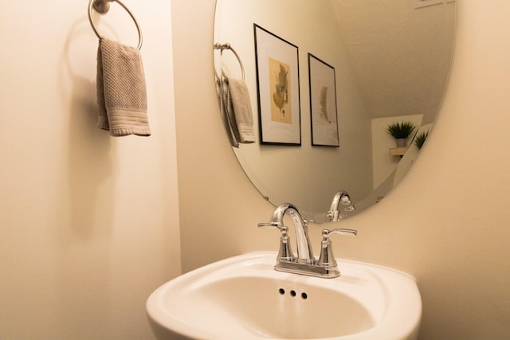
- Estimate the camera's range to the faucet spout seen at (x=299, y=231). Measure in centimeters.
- 97.2cm
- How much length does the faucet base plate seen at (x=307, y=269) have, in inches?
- 6.0in
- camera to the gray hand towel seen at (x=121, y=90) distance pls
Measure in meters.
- 0.995m
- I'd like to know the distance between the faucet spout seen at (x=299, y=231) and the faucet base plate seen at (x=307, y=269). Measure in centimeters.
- 9.0cm
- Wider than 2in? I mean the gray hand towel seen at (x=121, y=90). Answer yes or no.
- Yes
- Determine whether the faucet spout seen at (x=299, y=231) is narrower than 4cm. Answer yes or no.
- Yes
